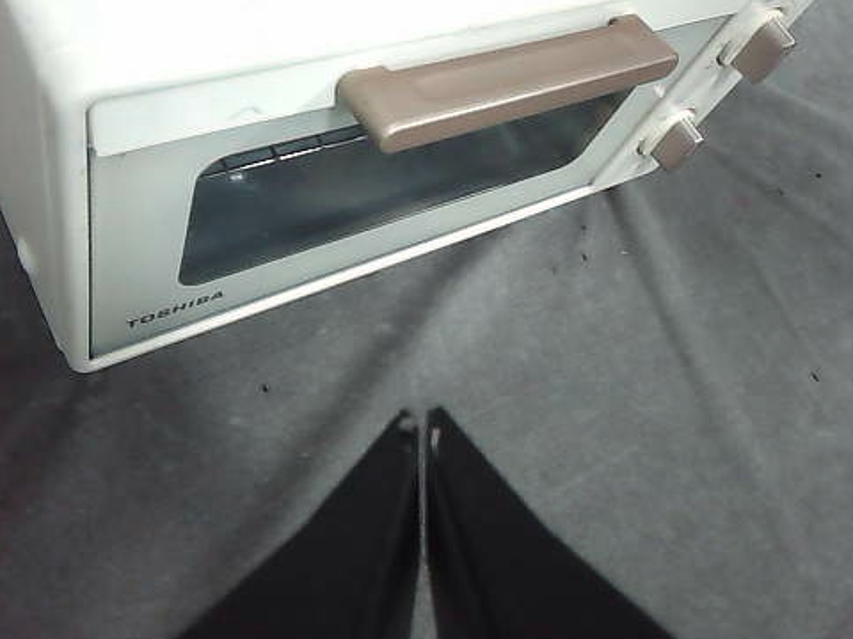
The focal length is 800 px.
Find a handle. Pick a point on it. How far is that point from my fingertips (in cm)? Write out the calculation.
Where the fingertips would meet: at (430, 434), depth ≈ 12.3 cm
Handle: at (423, 105), depth ≈ 24.9 cm
Forward = object depth - fingertip depth = 24.9 - 12.3 = 12.6 cm
Right of the fingertips ≈ -0.1 cm
Down from the fingertips ≈ -7.2 cm
Distance = √(forward² + right² + down²) = √(12.6² + (-0.1)² + (-7.2)²) = 14.5 cm
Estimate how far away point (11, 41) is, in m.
0.219
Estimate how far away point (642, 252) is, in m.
0.525
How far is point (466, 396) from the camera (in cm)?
42.5
